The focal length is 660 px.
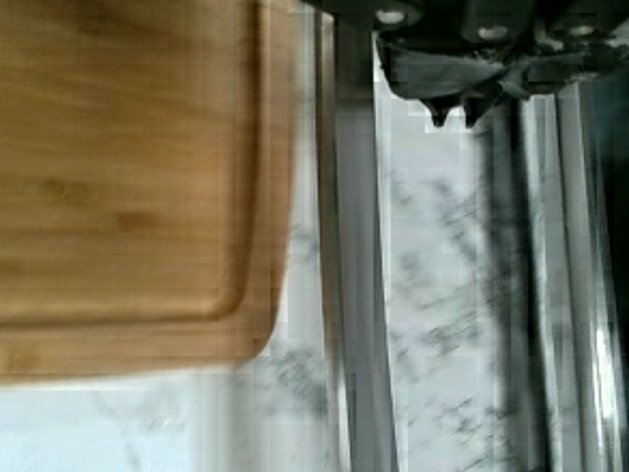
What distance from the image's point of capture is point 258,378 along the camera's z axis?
238mm

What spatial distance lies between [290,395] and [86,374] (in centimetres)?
8.7

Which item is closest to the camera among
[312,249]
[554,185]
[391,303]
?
[312,249]

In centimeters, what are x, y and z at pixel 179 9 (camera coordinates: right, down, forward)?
(-4.3, -7.2, 21.1)

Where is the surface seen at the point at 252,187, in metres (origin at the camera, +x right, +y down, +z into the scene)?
(-0.021, -0.016, 0.222)

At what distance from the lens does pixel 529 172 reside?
34.2 cm

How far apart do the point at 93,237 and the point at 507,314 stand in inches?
8.95

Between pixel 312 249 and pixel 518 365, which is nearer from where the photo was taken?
pixel 312 249

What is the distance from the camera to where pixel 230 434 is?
0.228 metres

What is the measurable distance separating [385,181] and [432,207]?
0.033 meters

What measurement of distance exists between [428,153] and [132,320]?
178 millimetres

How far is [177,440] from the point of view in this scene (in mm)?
215

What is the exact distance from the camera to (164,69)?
205 millimetres

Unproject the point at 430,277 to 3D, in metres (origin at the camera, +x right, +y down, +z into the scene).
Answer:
(0.054, 0.020, 0.307)

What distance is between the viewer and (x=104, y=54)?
19.3 centimetres

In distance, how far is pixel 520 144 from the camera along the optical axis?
34.9 centimetres

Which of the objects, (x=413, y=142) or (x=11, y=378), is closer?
(x=11, y=378)

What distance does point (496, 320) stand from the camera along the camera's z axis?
1.099 ft

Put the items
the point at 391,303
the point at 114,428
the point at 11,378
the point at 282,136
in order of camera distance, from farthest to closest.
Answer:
the point at 391,303 → the point at 282,136 → the point at 114,428 → the point at 11,378

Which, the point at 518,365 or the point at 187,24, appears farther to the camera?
the point at 518,365

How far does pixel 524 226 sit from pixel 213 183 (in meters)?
0.199

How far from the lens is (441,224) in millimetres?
317

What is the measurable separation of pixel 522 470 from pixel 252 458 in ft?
0.541
